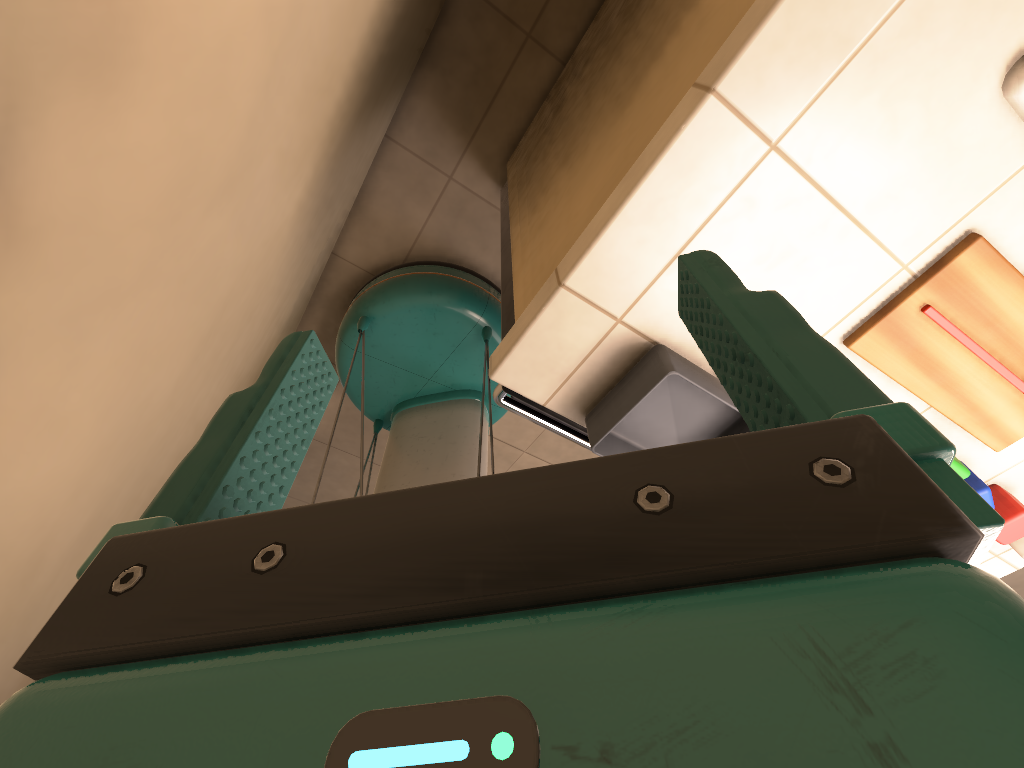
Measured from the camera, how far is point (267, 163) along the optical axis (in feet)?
1.365

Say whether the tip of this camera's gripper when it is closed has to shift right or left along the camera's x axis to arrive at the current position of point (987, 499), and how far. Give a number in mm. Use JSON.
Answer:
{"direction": "right", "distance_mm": 544}

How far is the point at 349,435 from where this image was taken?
68.76 inches

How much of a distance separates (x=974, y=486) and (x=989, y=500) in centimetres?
2.3

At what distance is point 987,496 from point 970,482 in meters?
0.020

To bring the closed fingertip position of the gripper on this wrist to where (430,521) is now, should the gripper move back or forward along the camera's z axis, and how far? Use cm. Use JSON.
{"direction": "back", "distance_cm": 8.8}

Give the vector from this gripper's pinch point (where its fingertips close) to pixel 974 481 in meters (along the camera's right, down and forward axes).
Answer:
(0.533, 0.131, 0.405)

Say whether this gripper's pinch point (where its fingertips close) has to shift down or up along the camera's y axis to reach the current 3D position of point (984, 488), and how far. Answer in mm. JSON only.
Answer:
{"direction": "down", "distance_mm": 137}

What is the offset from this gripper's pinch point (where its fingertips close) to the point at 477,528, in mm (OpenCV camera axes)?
(1, 38, -90)

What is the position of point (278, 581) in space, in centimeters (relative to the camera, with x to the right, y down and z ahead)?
(-2.9, 2.5, 6.1)

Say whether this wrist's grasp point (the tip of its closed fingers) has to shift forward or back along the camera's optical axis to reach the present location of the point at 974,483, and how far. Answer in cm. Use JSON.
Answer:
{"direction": "forward", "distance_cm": 40.3}

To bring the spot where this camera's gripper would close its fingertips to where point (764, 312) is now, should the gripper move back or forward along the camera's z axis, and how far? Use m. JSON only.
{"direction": "back", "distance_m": 0.045}

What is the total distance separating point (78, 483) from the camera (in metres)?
0.360

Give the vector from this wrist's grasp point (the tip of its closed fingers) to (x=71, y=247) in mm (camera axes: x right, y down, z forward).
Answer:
(-187, -40, 61)

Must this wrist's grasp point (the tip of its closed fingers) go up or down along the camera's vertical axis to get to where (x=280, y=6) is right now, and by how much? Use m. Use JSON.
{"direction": "up", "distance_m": 0.207}

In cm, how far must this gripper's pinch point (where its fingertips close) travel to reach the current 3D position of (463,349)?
116.1

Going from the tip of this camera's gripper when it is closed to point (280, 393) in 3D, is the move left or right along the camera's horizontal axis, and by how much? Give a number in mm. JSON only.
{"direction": "left", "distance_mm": 55}

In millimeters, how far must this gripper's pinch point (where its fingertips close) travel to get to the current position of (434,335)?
1147

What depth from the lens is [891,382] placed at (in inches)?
20.16
